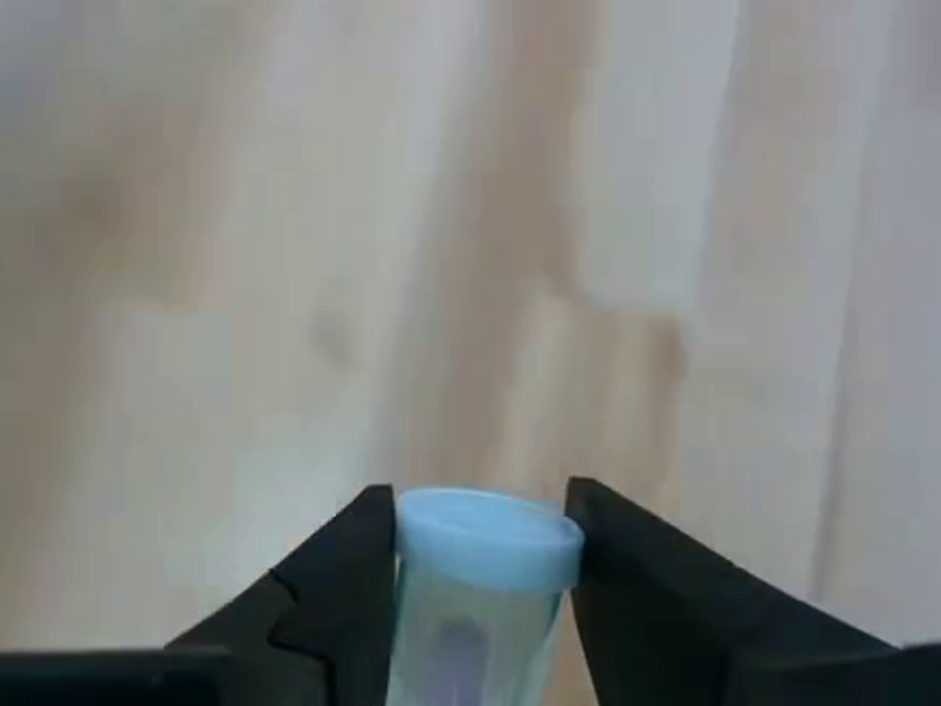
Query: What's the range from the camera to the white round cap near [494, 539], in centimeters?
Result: 9.1 cm
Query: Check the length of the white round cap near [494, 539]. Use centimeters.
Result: 2.4 cm
